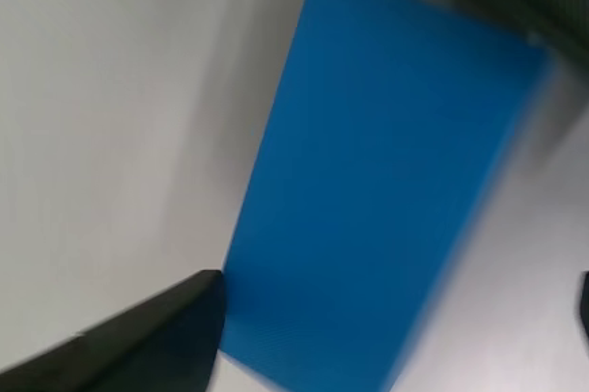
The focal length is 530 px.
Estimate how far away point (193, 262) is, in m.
0.173
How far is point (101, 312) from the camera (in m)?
0.184
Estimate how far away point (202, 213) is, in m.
0.166
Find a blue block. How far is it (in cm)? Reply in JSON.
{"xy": [402, 99], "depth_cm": 9.5}
